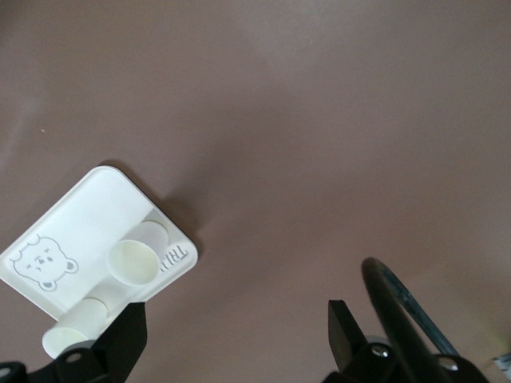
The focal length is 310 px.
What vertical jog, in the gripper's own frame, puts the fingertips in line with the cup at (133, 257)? Down 0.063 meters
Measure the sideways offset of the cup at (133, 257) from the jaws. Left 0.162 meters
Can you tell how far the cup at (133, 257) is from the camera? 0.436 meters
